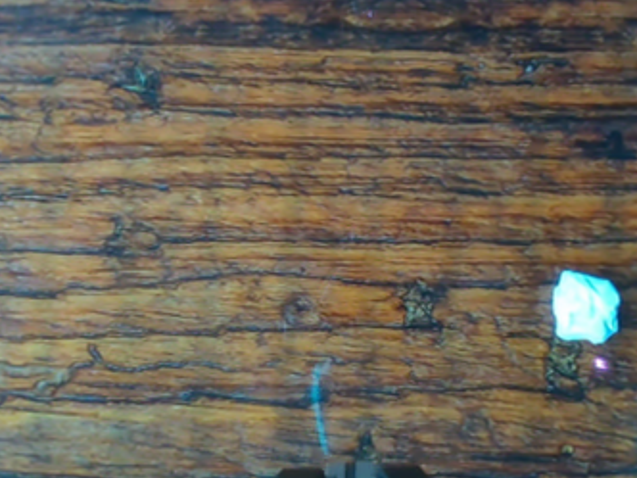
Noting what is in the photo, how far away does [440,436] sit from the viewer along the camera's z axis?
1.405 feet

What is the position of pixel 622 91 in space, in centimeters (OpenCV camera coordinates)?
(15.1, -7.3, 42.4)

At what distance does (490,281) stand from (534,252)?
0.026 m

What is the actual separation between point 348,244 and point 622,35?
0.171 m

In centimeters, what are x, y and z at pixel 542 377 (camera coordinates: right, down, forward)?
(11.1, 6.9, 42.6)

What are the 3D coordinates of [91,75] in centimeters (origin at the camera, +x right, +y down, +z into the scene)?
(-11.2, -8.1, 43.7)

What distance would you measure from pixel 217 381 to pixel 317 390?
0.163 ft

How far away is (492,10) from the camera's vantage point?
0.427 meters

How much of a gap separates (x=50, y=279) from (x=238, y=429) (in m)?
0.119

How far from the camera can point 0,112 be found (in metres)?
0.439

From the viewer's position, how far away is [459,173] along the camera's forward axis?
1.404 feet

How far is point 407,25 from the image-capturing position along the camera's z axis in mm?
429

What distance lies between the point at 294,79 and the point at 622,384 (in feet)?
0.731

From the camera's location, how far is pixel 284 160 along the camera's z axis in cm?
43.2

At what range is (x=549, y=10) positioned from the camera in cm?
42.6

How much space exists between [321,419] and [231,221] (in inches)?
4.25

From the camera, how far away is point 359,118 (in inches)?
16.95

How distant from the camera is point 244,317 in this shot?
433 mm
